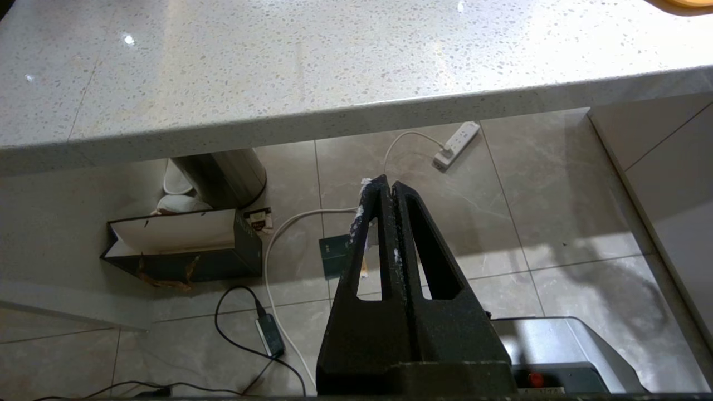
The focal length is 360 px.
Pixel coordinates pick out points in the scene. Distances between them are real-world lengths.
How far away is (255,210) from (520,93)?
99.4cm

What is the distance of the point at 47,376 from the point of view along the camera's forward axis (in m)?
0.985

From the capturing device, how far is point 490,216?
1.162 meters

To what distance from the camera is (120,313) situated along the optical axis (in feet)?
2.991

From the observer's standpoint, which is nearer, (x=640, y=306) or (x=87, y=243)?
(x=87, y=243)

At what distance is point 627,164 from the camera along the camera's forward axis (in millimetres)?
1108

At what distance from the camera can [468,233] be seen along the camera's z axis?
44.82 inches

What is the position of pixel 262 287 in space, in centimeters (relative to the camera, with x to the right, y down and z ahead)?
(-28.0, 24.4, 106.6)

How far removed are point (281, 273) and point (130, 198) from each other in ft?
1.518

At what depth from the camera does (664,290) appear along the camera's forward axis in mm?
1045

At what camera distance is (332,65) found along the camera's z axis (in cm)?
31.1

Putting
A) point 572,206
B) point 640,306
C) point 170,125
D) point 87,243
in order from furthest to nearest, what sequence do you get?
point 572,206 → point 640,306 → point 87,243 → point 170,125

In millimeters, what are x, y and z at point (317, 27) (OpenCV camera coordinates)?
(-37, -162, 332)

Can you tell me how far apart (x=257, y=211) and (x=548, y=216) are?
3.071ft

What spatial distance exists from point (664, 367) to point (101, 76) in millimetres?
1346

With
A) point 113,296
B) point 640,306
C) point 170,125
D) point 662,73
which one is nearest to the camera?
point 170,125

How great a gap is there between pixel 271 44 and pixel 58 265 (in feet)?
2.455

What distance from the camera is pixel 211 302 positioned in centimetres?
104.7

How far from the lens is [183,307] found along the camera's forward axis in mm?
1043

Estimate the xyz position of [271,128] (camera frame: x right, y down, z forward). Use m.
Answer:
(-0.071, -0.062, 0.298)

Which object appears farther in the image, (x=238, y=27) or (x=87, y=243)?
(x=87, y=243)

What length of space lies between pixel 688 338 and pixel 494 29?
3.775 feet

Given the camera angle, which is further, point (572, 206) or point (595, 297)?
point (572, 206)
